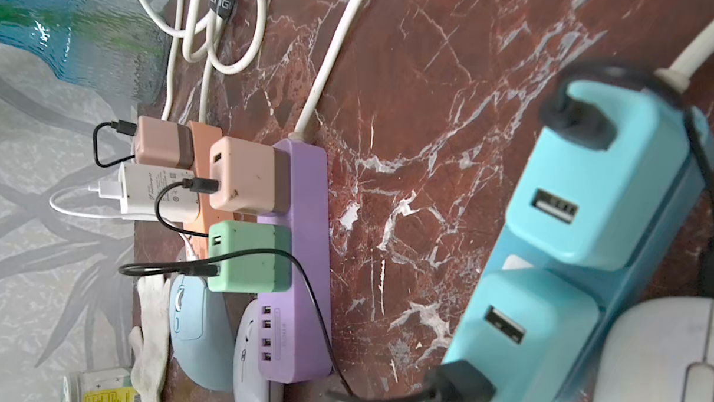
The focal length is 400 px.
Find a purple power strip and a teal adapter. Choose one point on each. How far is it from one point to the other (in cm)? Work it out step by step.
Purple power strip: pixel (293, 342), depth ≈ 26.4 cm
Teal adapter: pixel (588, 198), depth ≈ 9.8 cm
Difference in the image plane ≈ 13.4 cm
Depth difference = 26.4 - 9.8 = 16.6 cm
Straight-line distance = sqrt(difference in the image plane^2 + depth difference^2) = sqrt(13.4^2 + 16.6^2) = 21.3 cm
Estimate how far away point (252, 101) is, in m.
0.39
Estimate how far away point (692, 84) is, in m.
0.15
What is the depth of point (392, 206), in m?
0.25
